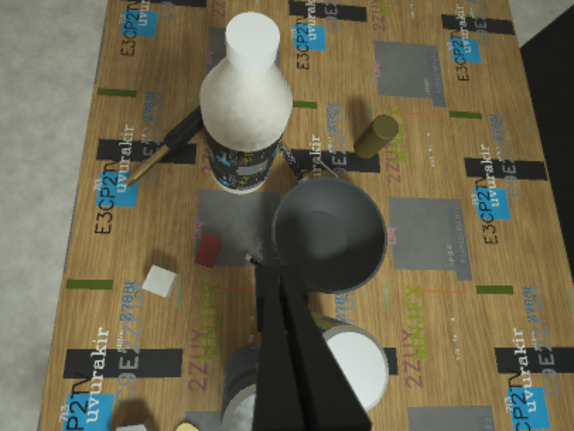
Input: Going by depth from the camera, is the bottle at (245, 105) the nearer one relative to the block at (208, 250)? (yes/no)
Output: Yes.
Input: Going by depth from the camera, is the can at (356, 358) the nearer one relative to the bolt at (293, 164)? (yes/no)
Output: Yes.
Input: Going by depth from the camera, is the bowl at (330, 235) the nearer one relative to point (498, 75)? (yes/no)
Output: Yes.
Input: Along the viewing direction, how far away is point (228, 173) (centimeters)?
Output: Roughly 29.3 cm.
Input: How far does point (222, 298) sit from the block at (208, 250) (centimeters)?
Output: Roughly 5.3 cm.
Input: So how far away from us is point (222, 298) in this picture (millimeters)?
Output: Roughly 330 mm.
